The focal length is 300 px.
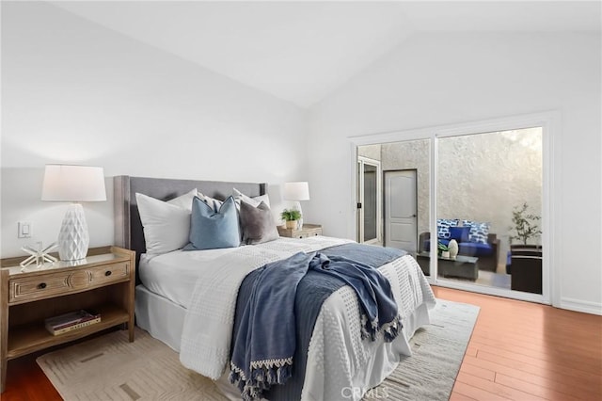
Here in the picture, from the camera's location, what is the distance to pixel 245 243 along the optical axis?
313cm

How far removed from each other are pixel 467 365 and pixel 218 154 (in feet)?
10.7

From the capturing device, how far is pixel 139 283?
8.91ft

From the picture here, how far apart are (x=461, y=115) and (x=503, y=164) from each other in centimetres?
78

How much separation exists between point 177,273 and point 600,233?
4005mm

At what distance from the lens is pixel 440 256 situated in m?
4.05

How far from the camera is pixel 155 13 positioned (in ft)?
8.99

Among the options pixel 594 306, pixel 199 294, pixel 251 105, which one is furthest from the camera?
pixel 251 105

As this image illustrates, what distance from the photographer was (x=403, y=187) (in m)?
4.43

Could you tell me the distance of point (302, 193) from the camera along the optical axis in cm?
438

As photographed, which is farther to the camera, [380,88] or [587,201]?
[380,88]

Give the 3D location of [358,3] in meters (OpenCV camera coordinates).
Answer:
(0.64, -2.17, 3.31)

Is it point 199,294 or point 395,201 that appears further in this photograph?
point 395,201

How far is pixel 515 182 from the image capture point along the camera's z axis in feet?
11.6

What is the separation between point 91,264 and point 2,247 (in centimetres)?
66

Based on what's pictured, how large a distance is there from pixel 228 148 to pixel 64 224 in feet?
6.64

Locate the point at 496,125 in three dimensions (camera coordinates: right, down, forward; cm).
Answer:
(230, -88, 354)

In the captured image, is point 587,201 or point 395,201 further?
point 395,201

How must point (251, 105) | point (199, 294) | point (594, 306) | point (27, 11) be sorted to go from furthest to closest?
point (251, 105) → point (594, 306) → point (27, 11) → point (199, 294)

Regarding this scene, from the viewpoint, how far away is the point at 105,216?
274 centimetres

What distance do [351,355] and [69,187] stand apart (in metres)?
2.22

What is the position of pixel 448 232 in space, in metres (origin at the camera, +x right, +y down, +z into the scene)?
(1.96, 0.42, 4.01)

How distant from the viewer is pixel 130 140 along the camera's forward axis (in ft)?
9.52
